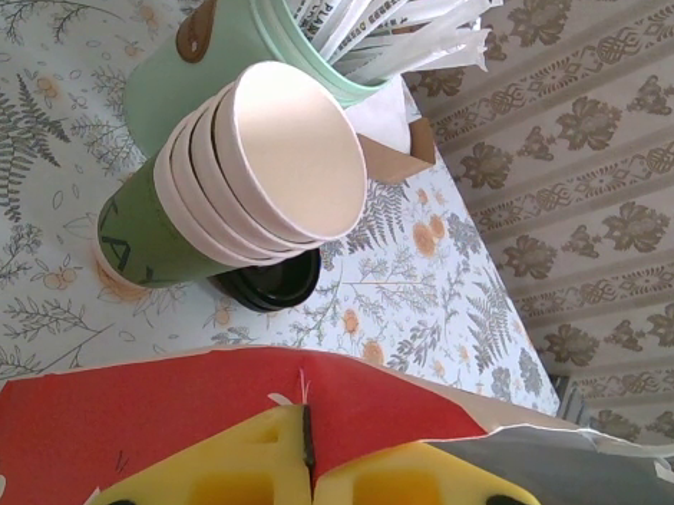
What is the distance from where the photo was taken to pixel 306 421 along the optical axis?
0.279ft

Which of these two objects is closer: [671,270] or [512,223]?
[671,270]

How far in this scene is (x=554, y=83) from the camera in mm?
689

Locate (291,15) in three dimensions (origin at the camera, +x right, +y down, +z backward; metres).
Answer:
(-0.023, -0.121, -0.279)

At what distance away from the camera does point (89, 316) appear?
31.7 cm

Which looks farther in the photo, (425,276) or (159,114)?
(425,276)

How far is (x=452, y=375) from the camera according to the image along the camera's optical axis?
0.596m

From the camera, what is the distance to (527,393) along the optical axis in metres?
0.713

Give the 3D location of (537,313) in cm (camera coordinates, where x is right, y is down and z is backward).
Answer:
(28.5, 8.6, -82.0)

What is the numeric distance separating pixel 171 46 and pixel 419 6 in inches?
6.03

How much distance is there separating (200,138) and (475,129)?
587 millimetres

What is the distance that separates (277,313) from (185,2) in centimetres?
26.8

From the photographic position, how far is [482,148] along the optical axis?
2.510 feet

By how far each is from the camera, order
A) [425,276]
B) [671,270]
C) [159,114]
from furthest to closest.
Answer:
[671,270]
[425,276]
[159,114]

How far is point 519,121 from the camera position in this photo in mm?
727

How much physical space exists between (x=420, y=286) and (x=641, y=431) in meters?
0.453

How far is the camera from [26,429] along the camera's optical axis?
221mm

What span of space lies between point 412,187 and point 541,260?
0.256 m

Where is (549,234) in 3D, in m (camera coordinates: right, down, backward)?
(0.284, -0.025, -0.766)

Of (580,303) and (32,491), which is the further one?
(580,303)

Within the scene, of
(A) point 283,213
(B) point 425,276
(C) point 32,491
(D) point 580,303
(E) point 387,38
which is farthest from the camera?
(D) point 580,303

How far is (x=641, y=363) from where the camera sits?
77.4 cm

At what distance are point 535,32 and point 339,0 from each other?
49.0 centimetres
